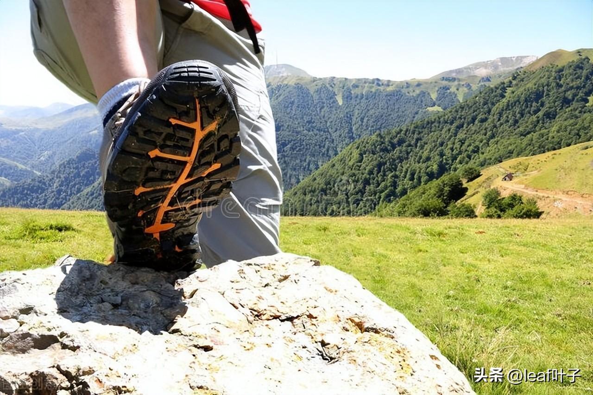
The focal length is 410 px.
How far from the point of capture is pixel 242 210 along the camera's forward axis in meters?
2.82

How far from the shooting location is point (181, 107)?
154 centimetres

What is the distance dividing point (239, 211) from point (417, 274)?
8.13 m

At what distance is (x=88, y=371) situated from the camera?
4.55ft

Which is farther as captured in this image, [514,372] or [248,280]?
[514,372]

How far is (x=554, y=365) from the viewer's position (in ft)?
16.0

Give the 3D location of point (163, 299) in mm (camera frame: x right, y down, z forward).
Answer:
(-630, 482, 1953)

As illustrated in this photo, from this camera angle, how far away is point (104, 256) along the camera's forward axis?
27.5 ft

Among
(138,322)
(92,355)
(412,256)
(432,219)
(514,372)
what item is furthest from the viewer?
(432,219)

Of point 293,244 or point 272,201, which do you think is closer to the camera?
point 272,201

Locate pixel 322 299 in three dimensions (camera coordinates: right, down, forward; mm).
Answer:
(133, 516, 2088)

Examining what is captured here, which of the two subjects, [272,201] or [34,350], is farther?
[272,201]

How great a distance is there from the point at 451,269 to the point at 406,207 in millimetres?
67622

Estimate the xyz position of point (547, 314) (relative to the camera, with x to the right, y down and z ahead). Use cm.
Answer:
(460, 213, 754)

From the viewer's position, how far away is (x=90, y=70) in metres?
2.06

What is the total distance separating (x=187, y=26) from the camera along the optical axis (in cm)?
282

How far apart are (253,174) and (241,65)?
84 cm

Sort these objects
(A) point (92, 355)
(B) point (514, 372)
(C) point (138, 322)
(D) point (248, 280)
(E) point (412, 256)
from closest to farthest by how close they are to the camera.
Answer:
(A) point (92, 355)
(C) point (138, 322)
(D) point (248, 280)
(B) point (514, 372)
(E) point (412, 256)

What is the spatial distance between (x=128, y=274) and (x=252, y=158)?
1.22 metres

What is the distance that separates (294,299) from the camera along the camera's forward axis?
2100mm

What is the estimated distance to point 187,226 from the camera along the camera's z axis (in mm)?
2109

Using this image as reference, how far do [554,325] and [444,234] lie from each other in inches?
301

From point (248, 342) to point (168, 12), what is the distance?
2.20 metres
